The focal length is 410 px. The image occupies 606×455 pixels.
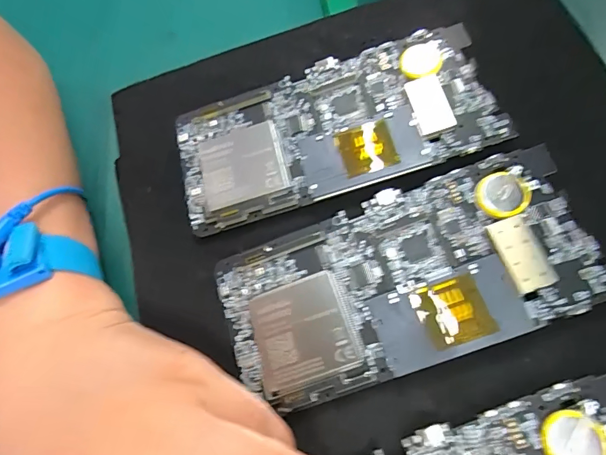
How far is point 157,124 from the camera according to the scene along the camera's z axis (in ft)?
0.75

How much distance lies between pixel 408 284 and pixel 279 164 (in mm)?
83

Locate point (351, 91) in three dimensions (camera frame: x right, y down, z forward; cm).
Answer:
(2.4, -6.8, 20.8)

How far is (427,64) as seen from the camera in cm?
20.2

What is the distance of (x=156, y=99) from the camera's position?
0.23m

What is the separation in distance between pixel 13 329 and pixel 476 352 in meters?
0.18

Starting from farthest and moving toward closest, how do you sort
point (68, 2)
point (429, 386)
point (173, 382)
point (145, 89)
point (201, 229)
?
point (68, 2)
point (145, 89)
point (201, 229)
point (429, 386)
point (173, 382)

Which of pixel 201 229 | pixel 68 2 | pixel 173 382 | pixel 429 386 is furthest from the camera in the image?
pixel 68 2

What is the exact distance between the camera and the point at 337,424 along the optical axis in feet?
0.56

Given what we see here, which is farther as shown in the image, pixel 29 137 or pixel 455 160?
pixel 29 137

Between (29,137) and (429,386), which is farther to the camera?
(29,137)

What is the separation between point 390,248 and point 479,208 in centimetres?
4.1

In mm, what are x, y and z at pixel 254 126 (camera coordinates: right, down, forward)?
(-25, -52, 212)

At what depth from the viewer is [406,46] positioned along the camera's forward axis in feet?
0.68

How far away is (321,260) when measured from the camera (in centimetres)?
18.7

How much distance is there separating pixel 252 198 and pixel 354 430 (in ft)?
0.36

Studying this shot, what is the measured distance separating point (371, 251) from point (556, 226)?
0.246 feet

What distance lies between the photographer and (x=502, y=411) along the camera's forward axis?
155 mm

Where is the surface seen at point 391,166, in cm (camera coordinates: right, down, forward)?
(4.1, -2.8, 19.1)

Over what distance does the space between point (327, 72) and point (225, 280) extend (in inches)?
4.63

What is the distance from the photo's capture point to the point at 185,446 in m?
0.13

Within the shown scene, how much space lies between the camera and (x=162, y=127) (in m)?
0.23

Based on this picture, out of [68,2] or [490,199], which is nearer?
[490,199]
